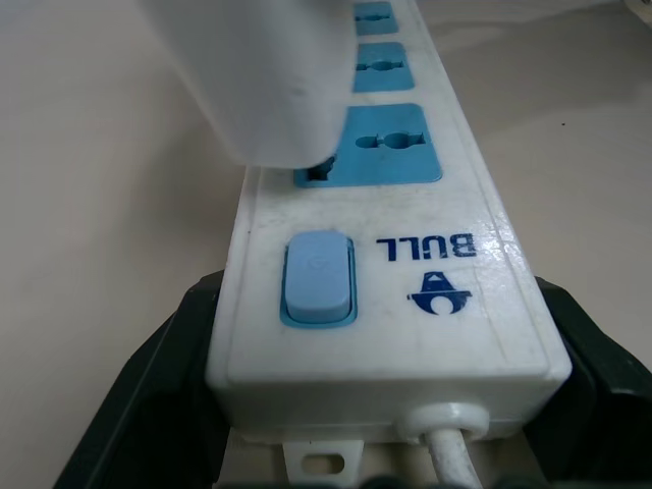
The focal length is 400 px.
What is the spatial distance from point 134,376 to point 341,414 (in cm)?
3.4

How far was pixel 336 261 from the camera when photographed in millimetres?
69

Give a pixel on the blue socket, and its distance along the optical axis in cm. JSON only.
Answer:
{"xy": [392, 152], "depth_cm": 9.2}

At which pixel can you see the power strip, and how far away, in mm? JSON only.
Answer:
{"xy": [376, 275], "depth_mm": 69}

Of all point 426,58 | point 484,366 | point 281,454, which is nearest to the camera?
point 484,366

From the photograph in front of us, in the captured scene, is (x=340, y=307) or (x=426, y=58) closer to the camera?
(x=340, y=307)

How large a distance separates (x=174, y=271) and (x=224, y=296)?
57 mm

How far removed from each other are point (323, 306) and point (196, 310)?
0.025 meters

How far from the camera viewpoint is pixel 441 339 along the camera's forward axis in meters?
0.062

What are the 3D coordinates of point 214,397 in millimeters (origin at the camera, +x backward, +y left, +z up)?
(-65, 18, -25)

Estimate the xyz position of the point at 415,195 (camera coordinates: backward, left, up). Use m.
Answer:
(-0.082, -0.018, 0.010)

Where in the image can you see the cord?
[448,449]

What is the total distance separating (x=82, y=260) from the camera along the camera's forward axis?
0.411 ft

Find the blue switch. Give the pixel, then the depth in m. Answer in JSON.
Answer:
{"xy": [320, 277], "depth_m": 0.068}

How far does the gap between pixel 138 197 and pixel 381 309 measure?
0.113 metres

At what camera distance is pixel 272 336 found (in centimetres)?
6.4

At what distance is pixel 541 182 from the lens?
134 millimetres

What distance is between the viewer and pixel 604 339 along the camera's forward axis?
65 mm

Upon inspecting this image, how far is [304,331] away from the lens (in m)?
0.065

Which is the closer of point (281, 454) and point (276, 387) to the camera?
point (276, 387)

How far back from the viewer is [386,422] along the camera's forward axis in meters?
0.071
